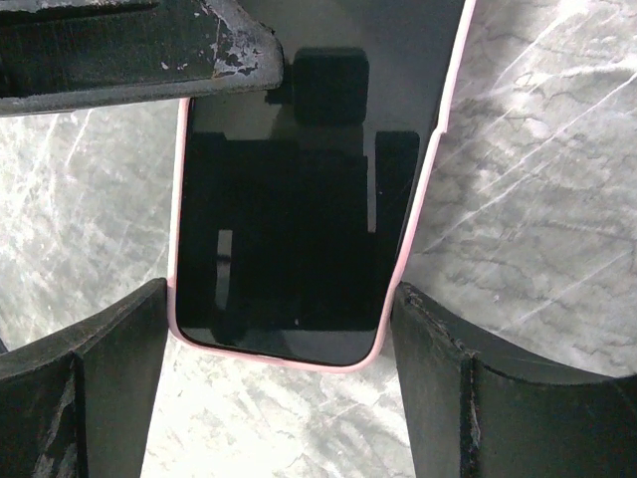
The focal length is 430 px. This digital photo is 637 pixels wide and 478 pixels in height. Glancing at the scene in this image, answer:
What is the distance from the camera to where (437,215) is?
0.147 m

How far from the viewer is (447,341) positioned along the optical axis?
8.8cm

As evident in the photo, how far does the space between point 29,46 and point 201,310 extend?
7.9 cm

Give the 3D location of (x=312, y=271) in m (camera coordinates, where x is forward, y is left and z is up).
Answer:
(0.134, 0.002, -0.010)

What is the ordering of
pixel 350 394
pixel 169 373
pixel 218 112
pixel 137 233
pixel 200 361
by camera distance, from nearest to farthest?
pixel 169 373 → pixel 200 361 → pixel 218 112 → pixel 350 394 → pixel 137 233

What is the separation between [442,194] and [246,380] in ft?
0.406

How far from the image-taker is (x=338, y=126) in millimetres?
122

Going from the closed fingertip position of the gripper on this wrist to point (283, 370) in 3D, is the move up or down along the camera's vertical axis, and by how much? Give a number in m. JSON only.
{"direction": "down", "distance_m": 0.039}

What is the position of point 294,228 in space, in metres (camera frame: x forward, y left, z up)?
(0.131, 0.007, 0.003)

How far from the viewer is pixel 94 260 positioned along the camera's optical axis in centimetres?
26.5

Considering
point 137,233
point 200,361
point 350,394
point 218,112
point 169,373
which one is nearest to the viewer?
point 169,373

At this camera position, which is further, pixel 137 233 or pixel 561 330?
pixel 137 233

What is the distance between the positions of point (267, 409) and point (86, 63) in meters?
0.155

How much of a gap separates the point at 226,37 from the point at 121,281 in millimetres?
184

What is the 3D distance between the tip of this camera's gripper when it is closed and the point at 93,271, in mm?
176

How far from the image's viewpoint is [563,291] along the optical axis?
5.07 inches

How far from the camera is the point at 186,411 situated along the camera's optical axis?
92mm

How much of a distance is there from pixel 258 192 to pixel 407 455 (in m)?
0.087

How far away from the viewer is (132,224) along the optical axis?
0.240 metres

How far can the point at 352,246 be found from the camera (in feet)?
0.428

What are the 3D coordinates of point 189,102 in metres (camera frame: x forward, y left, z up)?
(0.126, 0.038, 0.040)

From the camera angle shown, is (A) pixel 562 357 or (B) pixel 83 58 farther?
(A) pixel 562 357

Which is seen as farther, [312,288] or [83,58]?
[312,288]

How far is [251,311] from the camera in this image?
0.460 feet

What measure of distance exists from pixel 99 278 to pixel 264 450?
148mm

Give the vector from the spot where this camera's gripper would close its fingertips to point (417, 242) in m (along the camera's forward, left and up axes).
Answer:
(0.003, -0.046, 0.017)

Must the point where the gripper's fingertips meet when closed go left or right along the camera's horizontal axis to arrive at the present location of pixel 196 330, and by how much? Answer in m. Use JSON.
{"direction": "left", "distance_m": 0.017}
